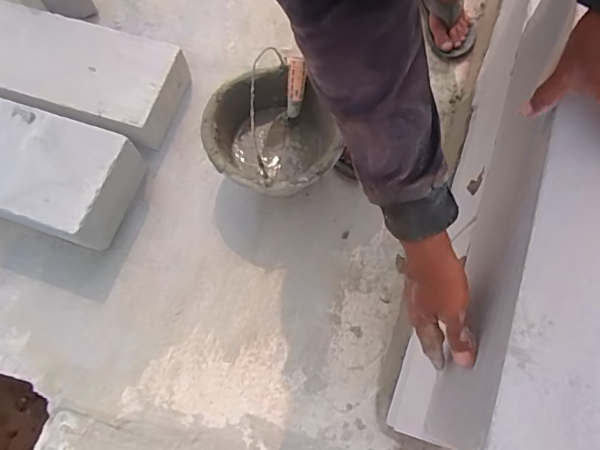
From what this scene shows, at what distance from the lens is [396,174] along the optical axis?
384 millimetres

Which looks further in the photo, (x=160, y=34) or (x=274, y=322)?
(x=160, y=34)

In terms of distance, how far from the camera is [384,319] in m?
0.87

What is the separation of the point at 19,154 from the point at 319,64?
70.1cm

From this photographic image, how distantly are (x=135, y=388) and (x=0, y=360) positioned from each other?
0.814ft

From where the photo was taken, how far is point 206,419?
81.8 centimetres

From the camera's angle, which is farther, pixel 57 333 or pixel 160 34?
pixel 160 34

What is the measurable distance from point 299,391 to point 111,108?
63.9 centimetres

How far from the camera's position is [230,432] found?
81.5cm

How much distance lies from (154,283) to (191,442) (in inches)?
11.56

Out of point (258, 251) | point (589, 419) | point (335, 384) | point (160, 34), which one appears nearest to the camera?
point (589, 419)

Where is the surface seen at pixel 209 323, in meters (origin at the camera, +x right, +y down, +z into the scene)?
(-0.167, 0.182, 0.871)

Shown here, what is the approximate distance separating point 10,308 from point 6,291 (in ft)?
0.12

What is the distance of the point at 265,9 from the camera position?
43.54 inches

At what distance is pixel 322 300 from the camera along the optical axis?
0.88m

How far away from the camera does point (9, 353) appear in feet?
2.78

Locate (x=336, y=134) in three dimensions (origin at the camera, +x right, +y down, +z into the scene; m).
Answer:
(0.062, -0.156, 0.812)

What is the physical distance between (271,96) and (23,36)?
0.55 m

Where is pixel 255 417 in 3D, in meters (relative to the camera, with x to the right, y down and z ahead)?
(-0.077, 0.335, 0.821)

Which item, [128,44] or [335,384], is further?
[128,44]

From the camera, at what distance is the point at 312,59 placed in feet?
1.15

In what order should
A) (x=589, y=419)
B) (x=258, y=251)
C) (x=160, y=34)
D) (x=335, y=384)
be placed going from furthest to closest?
(x=160, y=34)
(x=258, y=251)
(x=335, y=384)
(x=589, y=419)

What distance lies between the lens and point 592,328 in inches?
14.89
